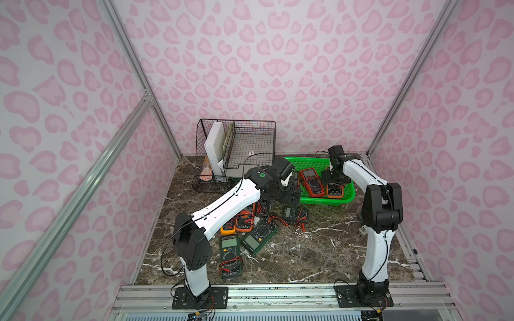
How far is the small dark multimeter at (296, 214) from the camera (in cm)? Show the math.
Opposite edges: (282, 211), (309, 216)
Actual size ≈ 12.3 cm
Size in the image = √((309 - 282)² + (216 - 211)²) = 27 px
Focal length ≈ 200 px
Distance = focal length · actual size / size in the image = 200 · 12.3 / 27 = 91.1 cm
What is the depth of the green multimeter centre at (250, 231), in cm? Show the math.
Opposite edges: (243, 240), (256, 222)
Actual size ≈ 9.8 cm
Size in the image = √((256 - 243)² + (240 - 222)²) = 22 px
Distance = focal length · actual size / size in the image = 200 · 9.8 / 22 = 89.1 cm
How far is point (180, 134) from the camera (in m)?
1.162
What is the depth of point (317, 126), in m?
1.129
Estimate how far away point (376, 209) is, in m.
0.568
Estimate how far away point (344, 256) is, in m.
0.847
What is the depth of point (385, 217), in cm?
56.9
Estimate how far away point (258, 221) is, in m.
0.953
